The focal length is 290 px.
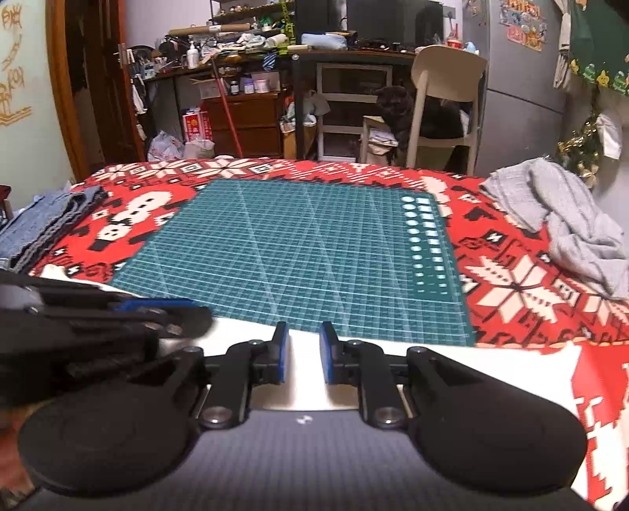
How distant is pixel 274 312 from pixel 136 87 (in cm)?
200.2

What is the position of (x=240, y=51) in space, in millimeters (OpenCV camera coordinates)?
(-354, -1167, 1315)

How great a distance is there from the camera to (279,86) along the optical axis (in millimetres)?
1464

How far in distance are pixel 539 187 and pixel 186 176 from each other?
1.673ft

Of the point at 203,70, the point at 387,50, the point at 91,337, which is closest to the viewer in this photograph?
the point at 91,337

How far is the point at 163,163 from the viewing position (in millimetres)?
474

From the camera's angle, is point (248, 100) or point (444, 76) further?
point (248, 100)

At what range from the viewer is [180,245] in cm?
26.3

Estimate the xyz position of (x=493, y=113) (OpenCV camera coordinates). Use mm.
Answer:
(914, -696, 1053)

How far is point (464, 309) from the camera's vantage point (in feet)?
0.610

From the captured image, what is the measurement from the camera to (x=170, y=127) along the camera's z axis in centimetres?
203.0

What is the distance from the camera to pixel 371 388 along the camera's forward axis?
0.068 meters

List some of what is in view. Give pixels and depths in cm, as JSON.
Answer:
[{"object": "mat", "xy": [295, 244], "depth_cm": 25.7}, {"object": "chair", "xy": [444, 90], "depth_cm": 74.5}]

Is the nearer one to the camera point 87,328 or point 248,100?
point 87,328

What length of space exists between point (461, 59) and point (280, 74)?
42.12 inches

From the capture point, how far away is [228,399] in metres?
0.063

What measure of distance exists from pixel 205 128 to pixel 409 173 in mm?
1708

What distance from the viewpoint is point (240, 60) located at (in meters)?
1.347
